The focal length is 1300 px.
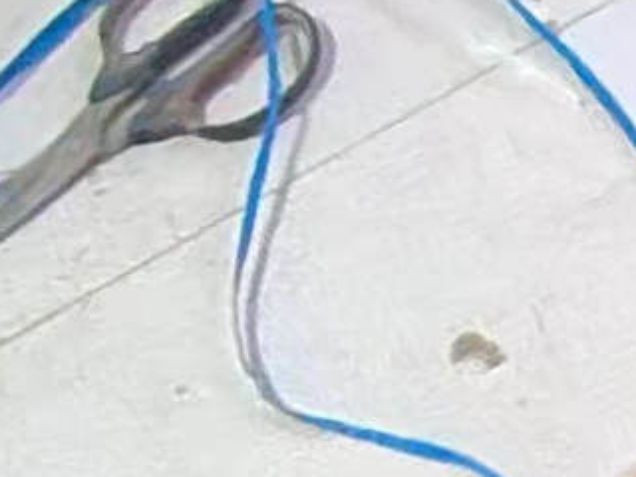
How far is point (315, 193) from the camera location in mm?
534

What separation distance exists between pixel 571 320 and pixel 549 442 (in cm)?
5.2

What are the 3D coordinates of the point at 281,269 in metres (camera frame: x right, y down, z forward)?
(-0.015, 0.012, 0.517)

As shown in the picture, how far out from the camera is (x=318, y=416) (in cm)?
48.3

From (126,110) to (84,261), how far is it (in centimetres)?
7.2

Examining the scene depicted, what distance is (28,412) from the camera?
48.8 cm

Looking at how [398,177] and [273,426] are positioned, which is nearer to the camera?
[273,426]

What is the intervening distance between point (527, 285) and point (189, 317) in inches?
5.24

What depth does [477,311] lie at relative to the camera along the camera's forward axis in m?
0.50

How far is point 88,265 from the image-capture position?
1.701 ft

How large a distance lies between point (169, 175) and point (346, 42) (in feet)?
0.33

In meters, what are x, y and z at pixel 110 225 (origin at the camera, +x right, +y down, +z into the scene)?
(-0.084, -0.005, 0.528)

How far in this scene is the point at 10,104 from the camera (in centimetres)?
55.4

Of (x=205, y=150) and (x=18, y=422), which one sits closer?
(x=18, y=422)

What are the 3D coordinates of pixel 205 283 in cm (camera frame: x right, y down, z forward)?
(-4.4, 1.8, 51.6)

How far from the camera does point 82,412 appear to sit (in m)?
0.49

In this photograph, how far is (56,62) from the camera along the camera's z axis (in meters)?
0.56

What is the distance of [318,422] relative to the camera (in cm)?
48.2

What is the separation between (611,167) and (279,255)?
0.14 m

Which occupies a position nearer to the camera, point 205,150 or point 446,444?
point 446,444

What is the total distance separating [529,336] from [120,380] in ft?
0.52
